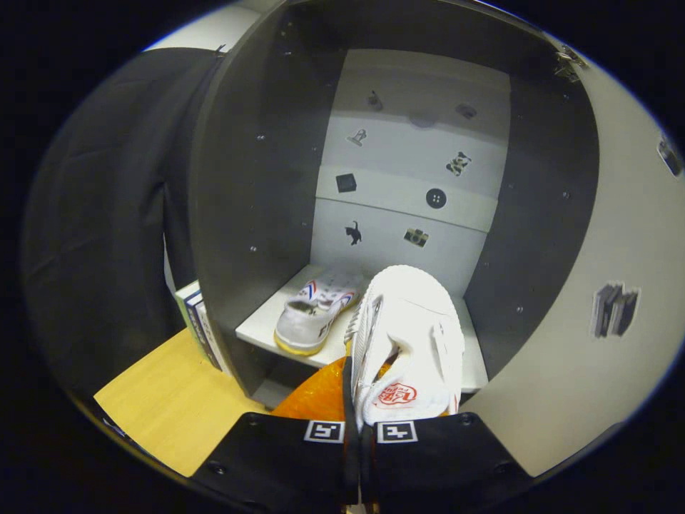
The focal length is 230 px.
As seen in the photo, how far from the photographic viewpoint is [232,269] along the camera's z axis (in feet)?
0.862

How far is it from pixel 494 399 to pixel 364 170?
0.462 m

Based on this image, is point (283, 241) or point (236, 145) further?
point (283, 241)

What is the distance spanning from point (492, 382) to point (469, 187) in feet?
1.205

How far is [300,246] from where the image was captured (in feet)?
1.493

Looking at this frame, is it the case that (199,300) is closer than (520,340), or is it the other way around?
(520,340)

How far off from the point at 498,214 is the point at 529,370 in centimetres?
31.1

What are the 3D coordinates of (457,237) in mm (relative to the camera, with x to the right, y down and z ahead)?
(221, -46, 411)

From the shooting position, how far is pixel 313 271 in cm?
49.0

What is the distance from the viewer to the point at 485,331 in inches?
10.84

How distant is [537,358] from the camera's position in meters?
0.132

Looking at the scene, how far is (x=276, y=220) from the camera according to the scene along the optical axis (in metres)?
0.340

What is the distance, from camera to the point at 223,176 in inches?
8.08

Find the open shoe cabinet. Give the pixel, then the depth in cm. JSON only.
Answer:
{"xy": [257, 214], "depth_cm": 28.9}

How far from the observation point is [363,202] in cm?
44.4

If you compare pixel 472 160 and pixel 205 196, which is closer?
pixel 205 196

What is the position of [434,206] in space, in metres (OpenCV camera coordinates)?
(0.170, -0.110, 0.403)

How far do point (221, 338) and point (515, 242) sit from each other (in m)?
0.419
